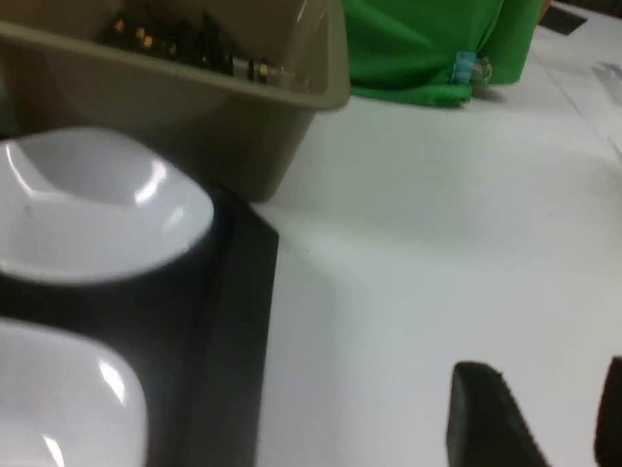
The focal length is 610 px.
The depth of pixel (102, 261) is 344 mm.
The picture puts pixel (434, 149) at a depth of 586 mm.
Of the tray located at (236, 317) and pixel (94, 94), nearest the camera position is the tray located at (236, 317).
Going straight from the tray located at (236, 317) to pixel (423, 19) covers 431 mm.
